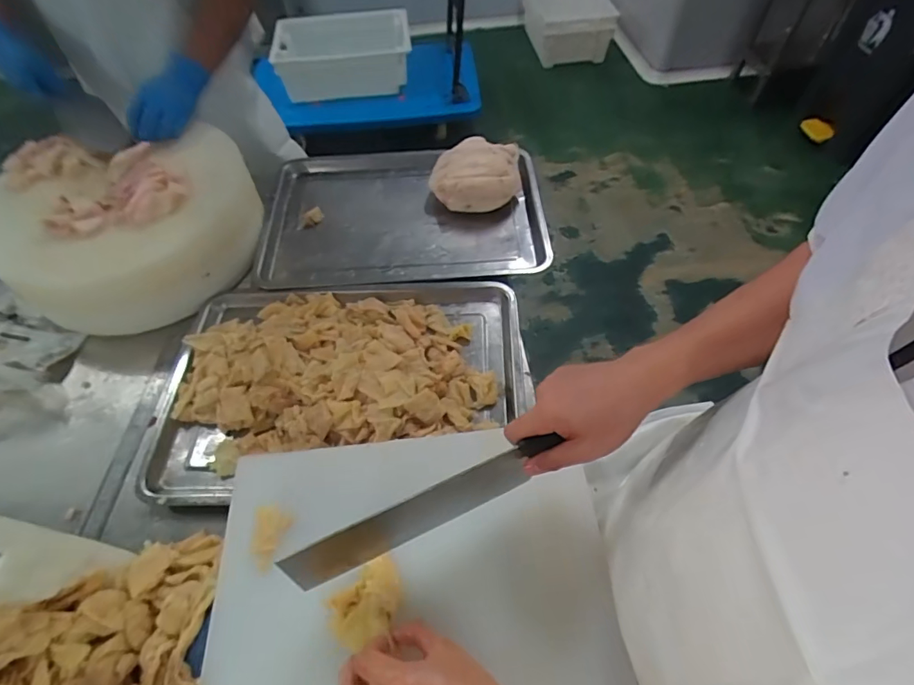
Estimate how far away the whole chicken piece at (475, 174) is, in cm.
89.6
